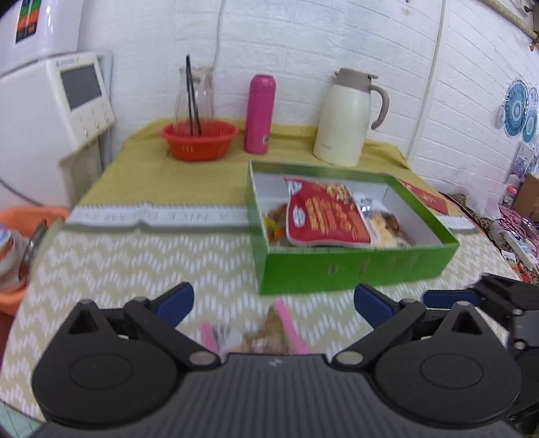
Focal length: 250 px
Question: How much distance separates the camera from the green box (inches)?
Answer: 10.3 in

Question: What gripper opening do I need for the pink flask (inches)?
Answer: 2.4 in

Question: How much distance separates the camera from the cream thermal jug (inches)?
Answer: 22.5 in

